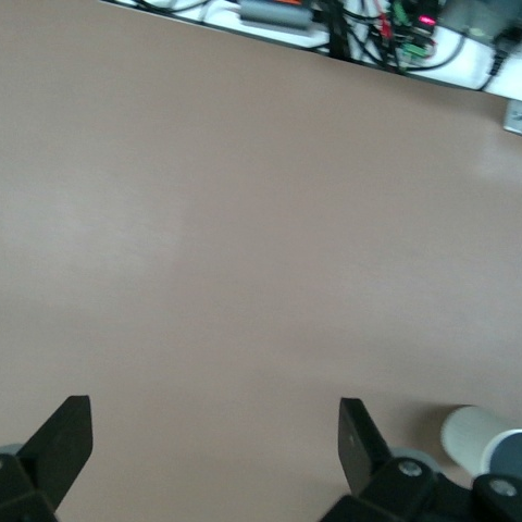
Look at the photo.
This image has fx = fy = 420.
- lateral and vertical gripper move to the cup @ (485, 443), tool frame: 0.275 m to the right / 0.156 m down
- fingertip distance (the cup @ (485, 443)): 0.420 m
